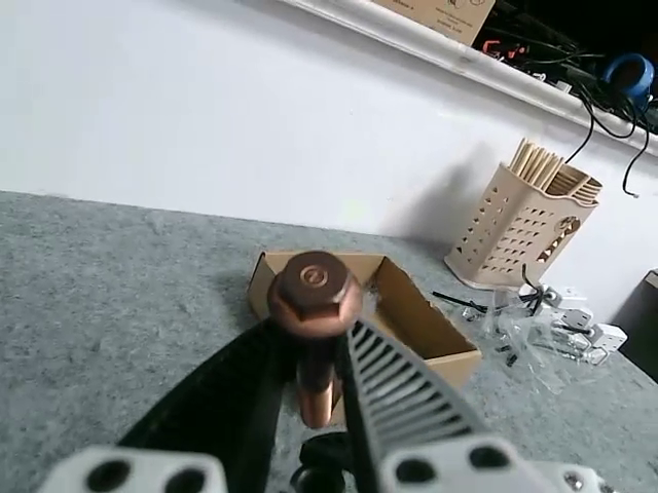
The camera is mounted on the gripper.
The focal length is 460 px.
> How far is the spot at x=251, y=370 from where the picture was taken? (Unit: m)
~0.104 metres
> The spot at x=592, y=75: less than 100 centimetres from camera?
yes
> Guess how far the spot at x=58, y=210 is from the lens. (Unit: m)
~0.442 metres
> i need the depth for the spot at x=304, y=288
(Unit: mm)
~112 millimetres
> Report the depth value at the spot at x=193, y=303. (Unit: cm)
~40.3 centimetres
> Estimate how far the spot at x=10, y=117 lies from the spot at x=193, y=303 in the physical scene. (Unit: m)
~0.229 metres
